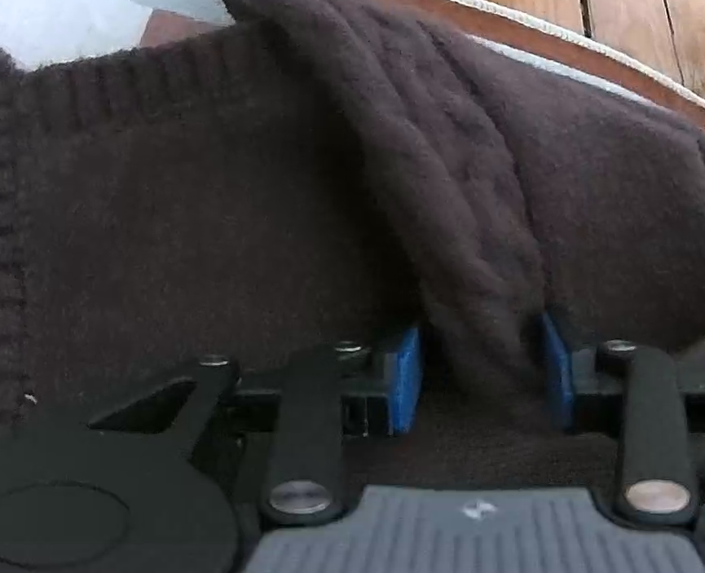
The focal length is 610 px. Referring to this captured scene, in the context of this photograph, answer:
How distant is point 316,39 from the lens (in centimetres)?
13.2

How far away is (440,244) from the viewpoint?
13.4 cm

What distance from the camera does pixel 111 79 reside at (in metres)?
0.132

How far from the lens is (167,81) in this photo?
136 mm

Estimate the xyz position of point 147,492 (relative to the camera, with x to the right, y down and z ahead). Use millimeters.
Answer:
(-27, 26, 71)

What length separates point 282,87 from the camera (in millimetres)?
141

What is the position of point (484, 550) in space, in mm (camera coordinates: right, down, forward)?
(13, 29, 61)

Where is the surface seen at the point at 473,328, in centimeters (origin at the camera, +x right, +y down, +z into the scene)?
(2.7, 1.0, 13.7)

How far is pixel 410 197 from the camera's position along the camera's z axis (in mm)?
132

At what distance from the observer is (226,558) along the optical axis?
0.202 ft

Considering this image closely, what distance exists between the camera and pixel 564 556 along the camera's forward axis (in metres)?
0.059

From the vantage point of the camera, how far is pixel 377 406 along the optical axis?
0.098 metres

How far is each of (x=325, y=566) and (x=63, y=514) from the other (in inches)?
1.30
